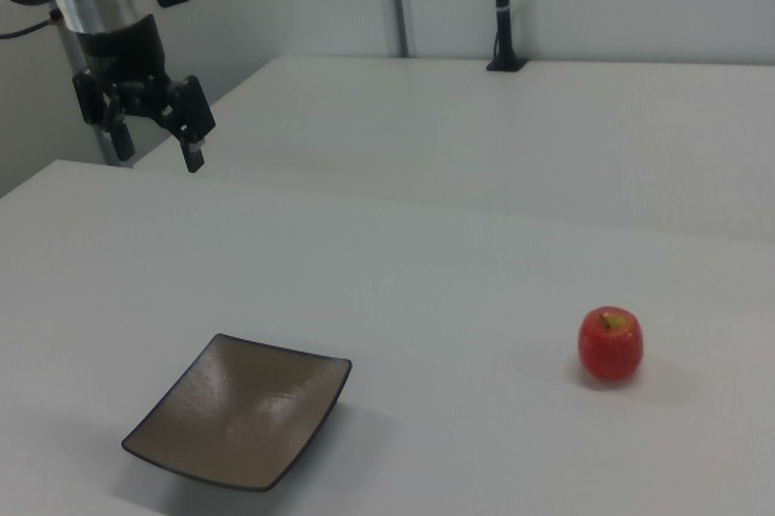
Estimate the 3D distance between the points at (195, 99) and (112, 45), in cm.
9.5
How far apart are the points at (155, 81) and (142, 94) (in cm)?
2.4
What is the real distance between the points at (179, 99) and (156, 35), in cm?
6.5
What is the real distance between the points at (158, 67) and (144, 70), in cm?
1.7
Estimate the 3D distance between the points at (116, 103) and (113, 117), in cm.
2.4
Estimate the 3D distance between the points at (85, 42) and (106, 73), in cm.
3.3
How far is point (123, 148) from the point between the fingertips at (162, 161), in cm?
4.6
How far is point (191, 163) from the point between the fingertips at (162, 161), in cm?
5.1
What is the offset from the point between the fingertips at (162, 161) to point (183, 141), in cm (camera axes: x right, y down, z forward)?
3.2, -1.5, -5.5
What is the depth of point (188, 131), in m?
0.851
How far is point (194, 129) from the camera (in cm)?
83.7
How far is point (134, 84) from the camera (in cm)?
83.6
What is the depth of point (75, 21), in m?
0.770
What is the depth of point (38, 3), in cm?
68.6
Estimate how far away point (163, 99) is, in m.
0.836
